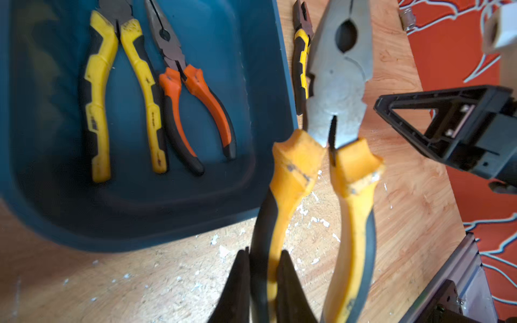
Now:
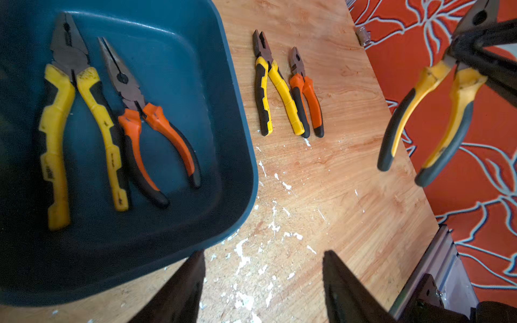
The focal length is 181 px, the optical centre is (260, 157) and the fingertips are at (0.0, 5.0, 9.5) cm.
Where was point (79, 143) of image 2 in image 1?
[120, 99]
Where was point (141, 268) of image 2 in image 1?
[174, 232]
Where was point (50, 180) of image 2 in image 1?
[94, 131]
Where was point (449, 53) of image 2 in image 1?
out of view
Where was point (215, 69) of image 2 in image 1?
[259, 34]
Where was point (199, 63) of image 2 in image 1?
[239, 29]
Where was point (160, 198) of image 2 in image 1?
[197, 164]
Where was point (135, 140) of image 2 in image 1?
[175, 101]
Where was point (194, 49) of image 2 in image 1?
[235, 14]
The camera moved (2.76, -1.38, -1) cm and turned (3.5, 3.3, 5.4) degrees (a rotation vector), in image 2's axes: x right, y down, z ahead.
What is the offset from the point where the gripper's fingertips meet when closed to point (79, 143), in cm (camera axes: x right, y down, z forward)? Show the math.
Same point in image 1: (120, 99)
Lens distortion: small
Without the rotation = (120, 99) rotated by (-3.5, -3.3, -5.4) degrees = (100, 123)
Disparity in x = 100 - 79 = 21 px
Pixels from centre = 100 - 260 = -160 px
Depth = (focal length × move right - pixels from centre × move ahead) / disparity = (181 × 2.76 - (-160) × (-1)) / 21 = (499.56 - 160) / 21 = 339.56 / 21 = 16.2 cm
Right of the camera ≈ -16.2 cm
Down from the camera ≈ -1.1 cm
From the fingertips = (right, down, depth) - fingertips = (-16.2, -1.1, 16.2) - (0.0, 5.0, 9.5) = (-16.2, -6.1, 6.7) cm
Between the fingers? no
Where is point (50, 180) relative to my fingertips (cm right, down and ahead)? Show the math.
Same point in image 1: (94, 131)
Lens distortion: small
Without the rotation = (94, 131) rotated by (-3.5, -3.3, -5.4) degrees = (73, 158)
Disparity in x = 73 - 50 = 23 px
Pixels from centre = 73 - 260 = -187 px
Depth = (focal length × move right - pixels from centre × move ahead) / disparity = (181 × 2.76 - (-187) × (-1)) / 23 = (499.56 - 187) / 23 = 312.56 / 23 = 13.6 cm
Right of the camera ≈ -15.9 cm
Down from the camera ≈ 1.6 cm
From the fingertips = (right, down, depth) - fingertips = (-15.9, 1.6, 13.6) - (0.0, 5.0, 9.5) = (-15.9, -3.4, 4.1) cm
Between the fingers? no
